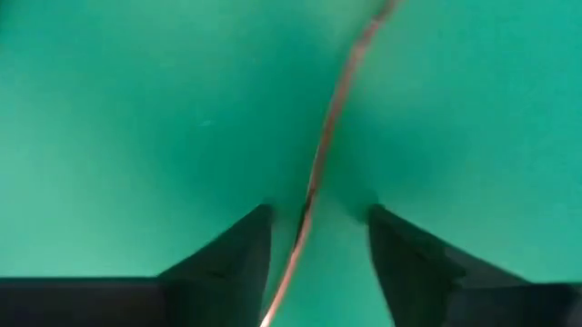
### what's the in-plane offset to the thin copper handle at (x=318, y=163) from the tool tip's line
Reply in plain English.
To center the thin copper handle at (x=318, y=163) on the tool axis, the gripper moves 0.1 centimeters to the left and 1.9 centimeters up.

